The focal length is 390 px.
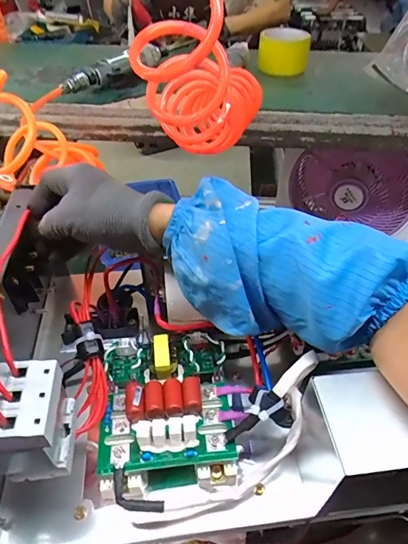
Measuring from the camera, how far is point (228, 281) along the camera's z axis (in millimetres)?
301

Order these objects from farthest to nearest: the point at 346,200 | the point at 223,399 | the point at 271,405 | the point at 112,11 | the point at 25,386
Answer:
the point at 112,11, the point at 346,200, the point at 223,399, the point at 271,405, the point at 25,386

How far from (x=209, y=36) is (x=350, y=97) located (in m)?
0.527

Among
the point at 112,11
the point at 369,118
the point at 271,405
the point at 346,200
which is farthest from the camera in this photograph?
the point at 112,11

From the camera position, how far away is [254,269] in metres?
0.306

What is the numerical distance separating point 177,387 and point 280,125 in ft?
1.501

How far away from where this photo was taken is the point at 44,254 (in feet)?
1.289

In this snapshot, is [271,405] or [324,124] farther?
[324,124]

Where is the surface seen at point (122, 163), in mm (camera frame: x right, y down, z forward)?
(-257, -340, 1232)

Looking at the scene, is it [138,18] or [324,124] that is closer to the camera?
[324,124]

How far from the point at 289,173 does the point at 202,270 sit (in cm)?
65.0

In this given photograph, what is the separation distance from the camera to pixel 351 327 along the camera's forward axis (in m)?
0.285

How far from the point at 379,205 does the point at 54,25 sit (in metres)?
2.243

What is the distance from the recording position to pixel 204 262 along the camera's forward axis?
1.003ft

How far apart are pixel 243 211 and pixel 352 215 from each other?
64.3 centimetres

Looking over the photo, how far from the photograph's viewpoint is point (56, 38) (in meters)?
2.075

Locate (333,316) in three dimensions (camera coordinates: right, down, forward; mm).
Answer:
(96, 33, 291)

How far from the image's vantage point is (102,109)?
24.28 inches

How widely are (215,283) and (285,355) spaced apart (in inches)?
6.84

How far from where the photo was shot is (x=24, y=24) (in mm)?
2243

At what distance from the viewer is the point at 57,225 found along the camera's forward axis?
0.338 m

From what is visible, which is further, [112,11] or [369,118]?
[112,11]

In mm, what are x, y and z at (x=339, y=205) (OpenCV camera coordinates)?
(302, -148, 870)
